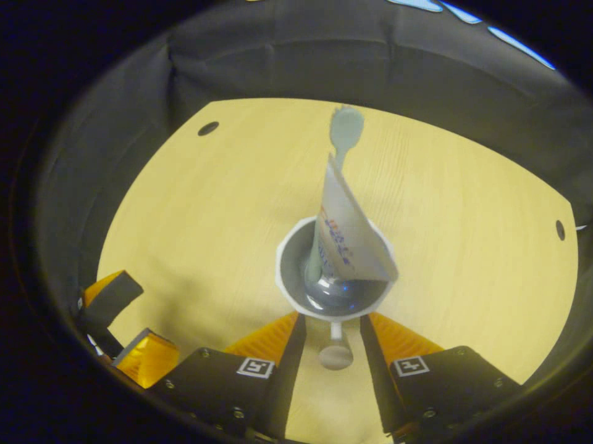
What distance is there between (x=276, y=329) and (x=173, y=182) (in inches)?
14.32

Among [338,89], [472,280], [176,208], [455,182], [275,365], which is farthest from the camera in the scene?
[338,89]

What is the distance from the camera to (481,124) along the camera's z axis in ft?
0.76

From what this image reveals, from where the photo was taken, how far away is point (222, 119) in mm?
397

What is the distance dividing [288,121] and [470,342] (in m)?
0.51

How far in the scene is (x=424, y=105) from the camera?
11.62 inches

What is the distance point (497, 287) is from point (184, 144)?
0.67 m

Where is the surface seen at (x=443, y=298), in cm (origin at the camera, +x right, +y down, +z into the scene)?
(16.7, 10.3, 16.7)

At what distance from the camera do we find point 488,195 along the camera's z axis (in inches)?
7.84

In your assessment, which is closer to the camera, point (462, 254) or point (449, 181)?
point (462, 254)

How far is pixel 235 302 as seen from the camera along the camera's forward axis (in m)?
0.22

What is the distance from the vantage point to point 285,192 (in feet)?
0.88

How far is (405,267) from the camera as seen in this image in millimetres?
196

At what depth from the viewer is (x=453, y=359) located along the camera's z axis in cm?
4.4

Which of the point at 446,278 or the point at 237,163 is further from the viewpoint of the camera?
the point at 237,163

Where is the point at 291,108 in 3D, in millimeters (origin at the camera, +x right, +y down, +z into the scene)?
(-25, -275, 363)

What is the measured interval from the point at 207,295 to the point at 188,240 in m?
0.10

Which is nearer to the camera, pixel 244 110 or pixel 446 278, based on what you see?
pixel 446 278

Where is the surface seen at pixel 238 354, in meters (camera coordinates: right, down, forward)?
(-0.036, 0.078, 0.080)

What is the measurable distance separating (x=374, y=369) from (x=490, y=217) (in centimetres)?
28.7

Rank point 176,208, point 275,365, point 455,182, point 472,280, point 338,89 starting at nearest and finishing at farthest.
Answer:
point 275,365 < point 472,280 < point 455,182 < point 176,208 < point 338,89

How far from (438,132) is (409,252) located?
286 mm

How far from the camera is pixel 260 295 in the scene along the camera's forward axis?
21.8cm
